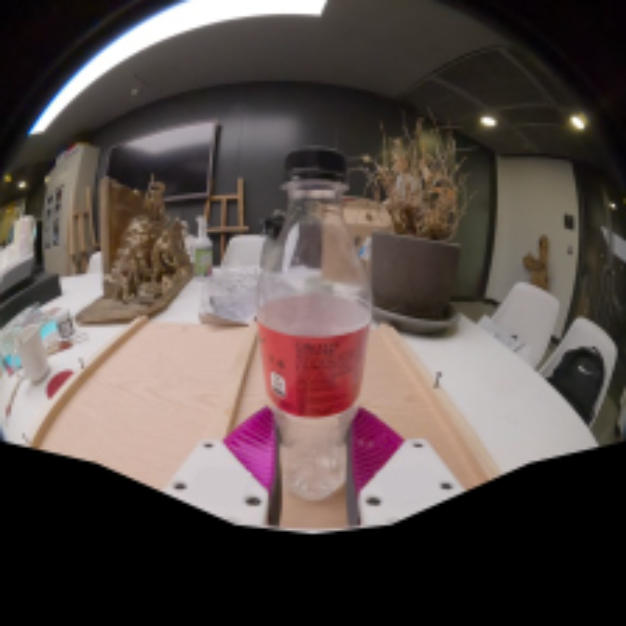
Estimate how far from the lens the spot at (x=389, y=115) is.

About 207 cm from the camera.

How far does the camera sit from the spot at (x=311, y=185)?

That's 9 cm.

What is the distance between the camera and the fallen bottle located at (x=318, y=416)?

No fallen bottle in view, so I can't say.

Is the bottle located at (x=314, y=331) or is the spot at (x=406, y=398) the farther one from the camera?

That would be the spot at (x=406, y=398).

